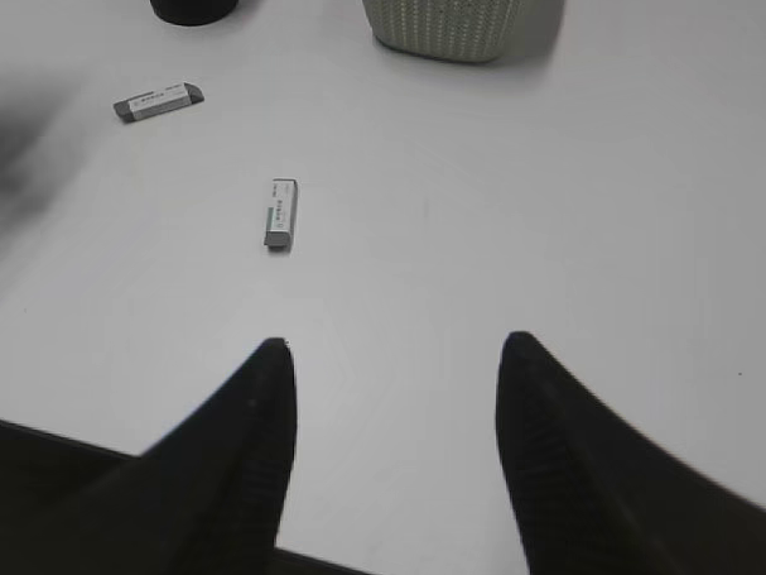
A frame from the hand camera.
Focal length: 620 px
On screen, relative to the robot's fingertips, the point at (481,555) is lower.
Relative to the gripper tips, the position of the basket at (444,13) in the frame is higher.
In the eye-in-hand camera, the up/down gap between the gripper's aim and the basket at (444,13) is 2 in up.
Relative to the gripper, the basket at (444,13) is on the right.
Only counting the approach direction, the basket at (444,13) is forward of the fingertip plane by 16 in.
